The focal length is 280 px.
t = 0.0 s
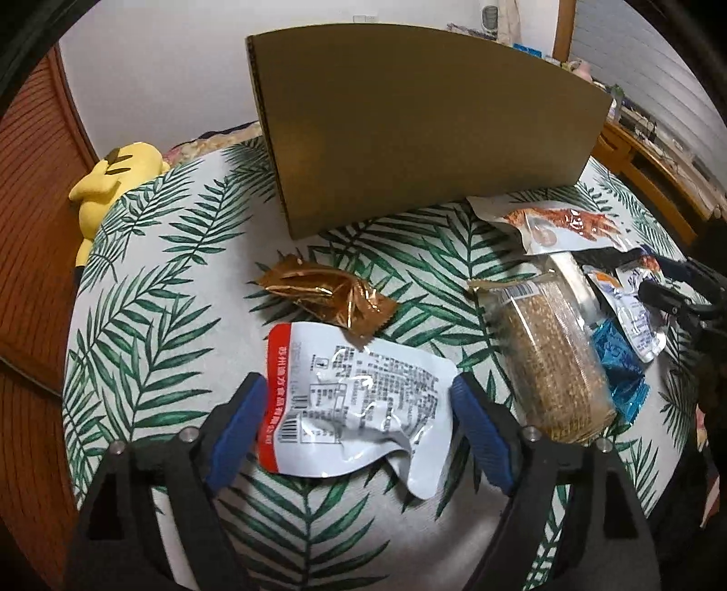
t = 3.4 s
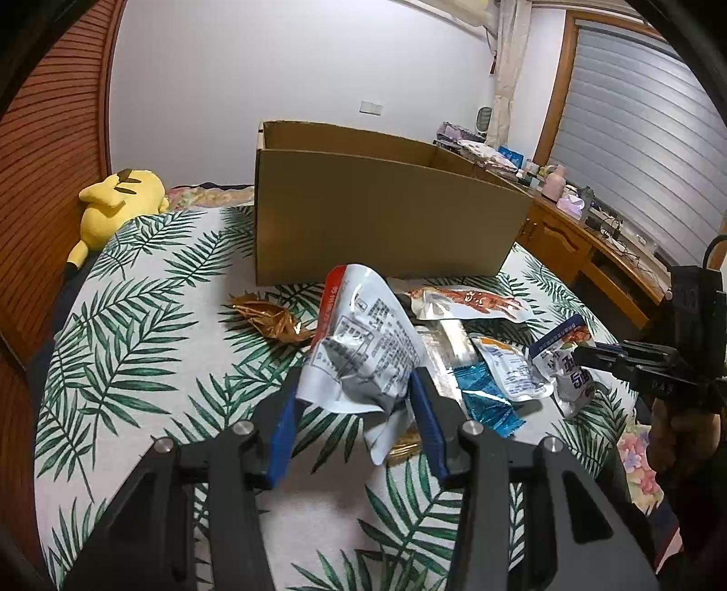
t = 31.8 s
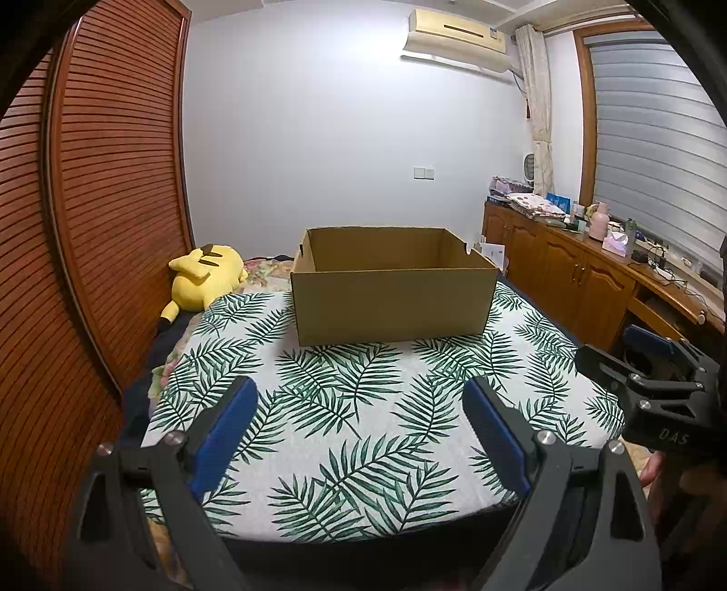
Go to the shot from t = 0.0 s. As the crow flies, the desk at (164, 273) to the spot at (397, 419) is 17.5 cm.
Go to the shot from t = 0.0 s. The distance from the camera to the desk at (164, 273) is 15.9 cm.
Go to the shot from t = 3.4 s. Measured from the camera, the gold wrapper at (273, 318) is 19.7 cm away.
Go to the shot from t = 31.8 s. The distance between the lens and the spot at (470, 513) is 19.5 cm.
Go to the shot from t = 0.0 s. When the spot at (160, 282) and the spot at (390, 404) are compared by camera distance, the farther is the spot at (160, 282).
